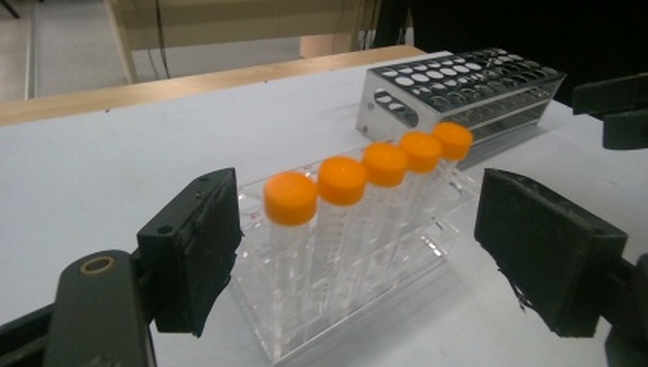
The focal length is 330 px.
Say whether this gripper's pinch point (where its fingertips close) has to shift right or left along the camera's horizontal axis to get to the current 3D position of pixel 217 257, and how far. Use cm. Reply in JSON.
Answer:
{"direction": "left", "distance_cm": 3.6}

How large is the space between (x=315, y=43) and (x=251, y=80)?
1.776m

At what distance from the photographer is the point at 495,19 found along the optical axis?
1.145 m

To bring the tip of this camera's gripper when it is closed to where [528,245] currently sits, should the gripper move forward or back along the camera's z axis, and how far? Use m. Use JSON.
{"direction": "back", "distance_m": 0.033}

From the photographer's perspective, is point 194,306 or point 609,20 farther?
point 609,20

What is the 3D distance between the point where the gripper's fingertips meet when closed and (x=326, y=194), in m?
0.026

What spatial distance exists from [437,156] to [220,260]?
115mm

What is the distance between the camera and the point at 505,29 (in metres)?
1.122

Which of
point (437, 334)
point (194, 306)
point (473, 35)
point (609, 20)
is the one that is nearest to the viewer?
point (194, 306)

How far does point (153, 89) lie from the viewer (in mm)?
465

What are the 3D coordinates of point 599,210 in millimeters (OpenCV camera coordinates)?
(276, 27, 329)

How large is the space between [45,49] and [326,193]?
108.32 inches

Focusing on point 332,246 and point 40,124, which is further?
point 40,124

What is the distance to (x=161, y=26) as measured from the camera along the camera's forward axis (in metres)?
1.350

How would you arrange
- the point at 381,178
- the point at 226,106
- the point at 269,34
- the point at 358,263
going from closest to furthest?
the point at 381,178 → the point at 358,263 → the point at 226,106 → the point at 269,34

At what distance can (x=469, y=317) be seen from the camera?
0.228 metres

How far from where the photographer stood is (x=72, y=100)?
0.422 m

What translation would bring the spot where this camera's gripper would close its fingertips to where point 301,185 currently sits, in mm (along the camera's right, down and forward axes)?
(-18, -1, 17)

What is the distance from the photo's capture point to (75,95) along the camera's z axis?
1.416 ft

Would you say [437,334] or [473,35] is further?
[473,35]

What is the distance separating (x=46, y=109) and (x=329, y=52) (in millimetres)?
1684

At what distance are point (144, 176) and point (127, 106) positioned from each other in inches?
5.39

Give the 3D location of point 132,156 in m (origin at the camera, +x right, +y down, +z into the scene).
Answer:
(-0.185, -0.026, 0.319)

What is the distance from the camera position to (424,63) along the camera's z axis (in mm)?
384

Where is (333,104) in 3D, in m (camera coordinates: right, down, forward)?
(0.013, -0.104, 0.440)

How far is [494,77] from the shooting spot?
0.371 metres

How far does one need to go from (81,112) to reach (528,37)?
1215mm
